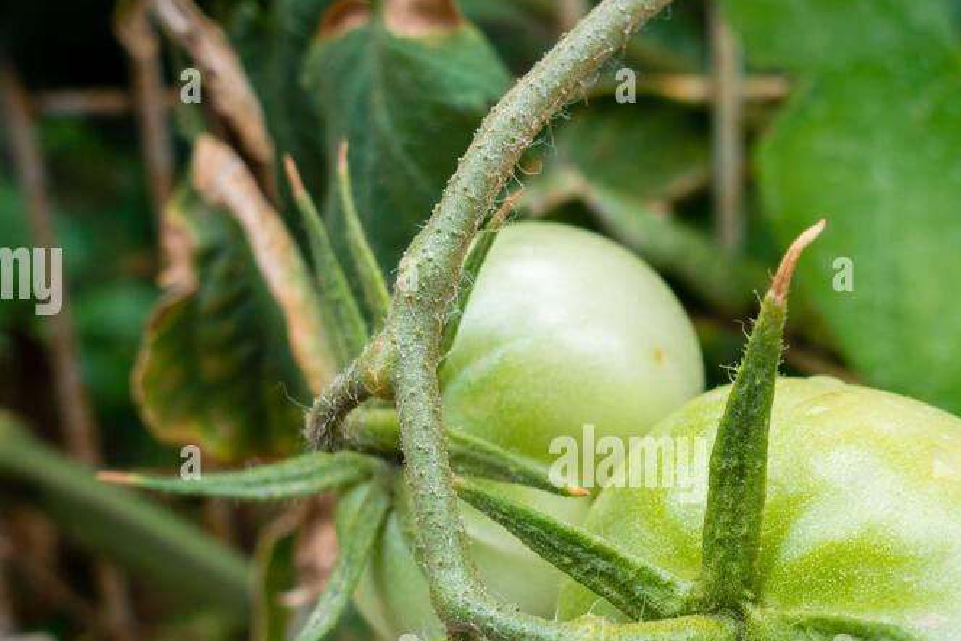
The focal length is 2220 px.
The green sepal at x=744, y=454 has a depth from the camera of 212 mm.
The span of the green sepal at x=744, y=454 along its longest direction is 37 mm.
